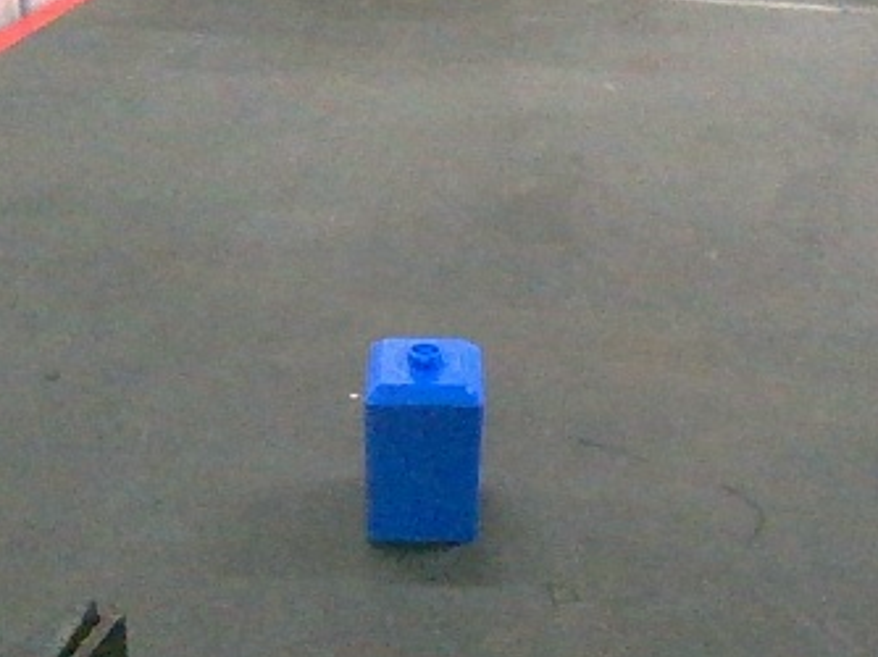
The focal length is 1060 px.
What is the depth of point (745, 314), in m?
0.63
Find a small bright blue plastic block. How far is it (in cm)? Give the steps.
Pixel: (421, 379)
Edges: (424, 340), (424, 542)
Size in pixels = 542 − 340 = 202 px
True size ≈ 8.2 cm
Depth = focal length × true size ÷ size in pixels = 1060 × 8.2 ÷ 202 = 43.0 cm
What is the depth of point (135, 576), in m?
0.41
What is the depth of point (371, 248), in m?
0.68
